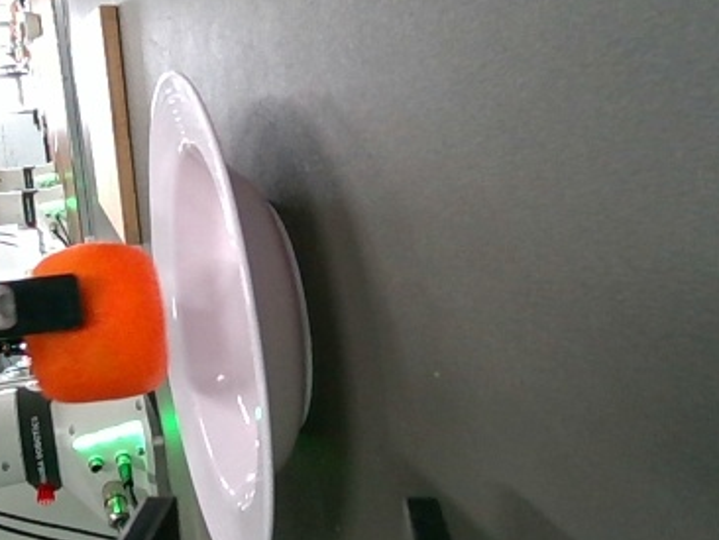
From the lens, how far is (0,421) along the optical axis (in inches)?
31.65

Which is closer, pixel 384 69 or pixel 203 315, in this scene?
pixel 384 69

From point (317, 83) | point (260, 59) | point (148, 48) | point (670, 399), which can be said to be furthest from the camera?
point (148, 48)

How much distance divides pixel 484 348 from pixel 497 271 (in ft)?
0.065

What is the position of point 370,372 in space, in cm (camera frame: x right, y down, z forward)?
(0.3, 3.2, 23.9)

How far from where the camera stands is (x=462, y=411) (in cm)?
18.9

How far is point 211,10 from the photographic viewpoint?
1.221 ft

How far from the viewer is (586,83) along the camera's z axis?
13.5cm

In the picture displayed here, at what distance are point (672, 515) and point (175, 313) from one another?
31.8cm

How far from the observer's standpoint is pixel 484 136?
6.51 inches

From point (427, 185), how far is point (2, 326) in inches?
9.11

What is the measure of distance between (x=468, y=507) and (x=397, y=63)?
0.114 m

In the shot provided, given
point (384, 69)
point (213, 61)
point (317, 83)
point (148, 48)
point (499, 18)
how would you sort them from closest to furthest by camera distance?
point (499, 18), point (384, 69), point (317, 83), point (213, 61), point (148, 48)

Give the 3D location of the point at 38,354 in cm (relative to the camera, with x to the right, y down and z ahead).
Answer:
(-15.2, 4.0, 35.2)

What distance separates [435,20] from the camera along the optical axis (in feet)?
0.586

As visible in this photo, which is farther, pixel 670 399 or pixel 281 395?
pixel 281 395

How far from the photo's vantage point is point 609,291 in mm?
136

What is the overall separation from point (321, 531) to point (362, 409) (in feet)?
0.284

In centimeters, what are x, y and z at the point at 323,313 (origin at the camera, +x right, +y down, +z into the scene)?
(-1.3, 1.6, 27.3)

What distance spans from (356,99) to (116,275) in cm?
19.0

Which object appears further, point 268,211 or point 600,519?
point 268,211

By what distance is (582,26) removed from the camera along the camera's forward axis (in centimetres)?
13.4

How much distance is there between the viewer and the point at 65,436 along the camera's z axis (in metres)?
0.820
